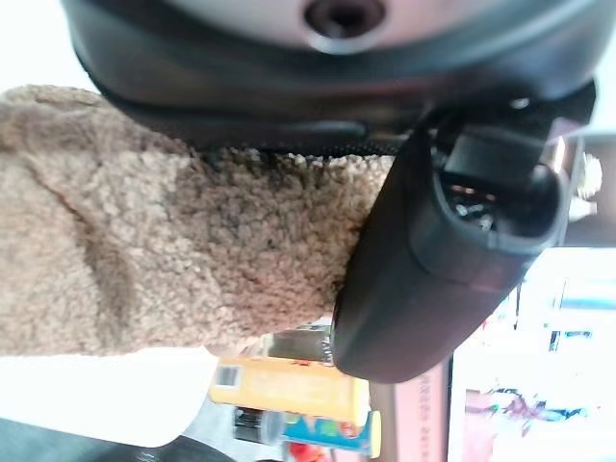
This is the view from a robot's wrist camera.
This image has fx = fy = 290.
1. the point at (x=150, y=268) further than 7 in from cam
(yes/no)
No
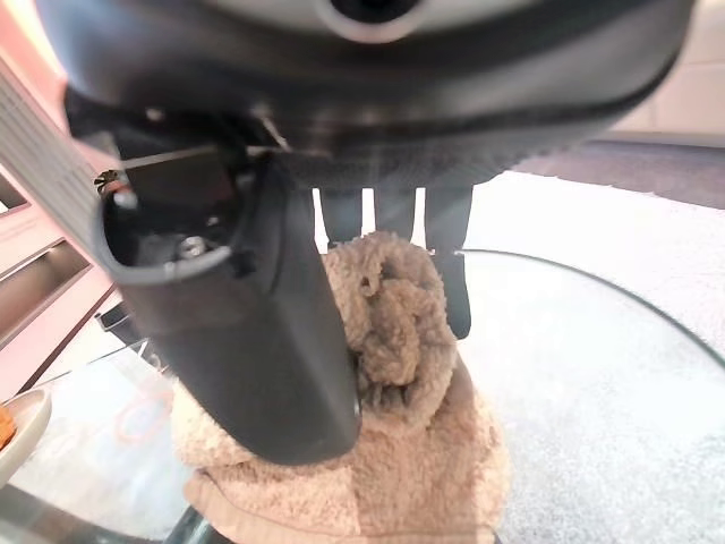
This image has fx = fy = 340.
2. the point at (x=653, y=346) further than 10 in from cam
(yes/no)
Yes
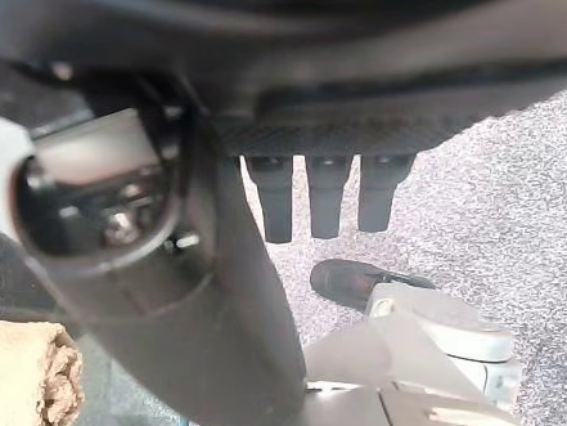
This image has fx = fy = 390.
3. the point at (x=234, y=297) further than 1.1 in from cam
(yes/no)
Yes
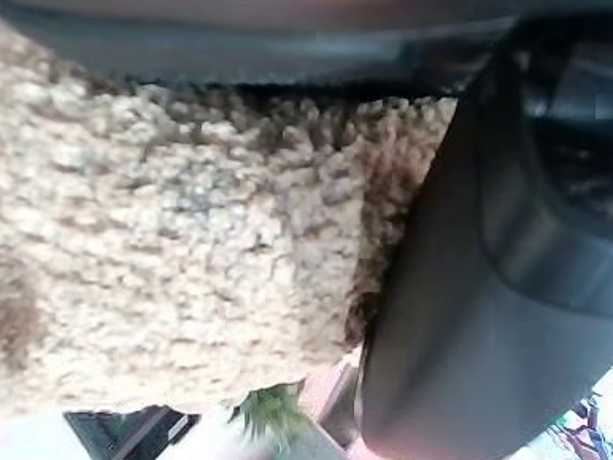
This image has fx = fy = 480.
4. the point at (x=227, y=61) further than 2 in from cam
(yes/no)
Yes
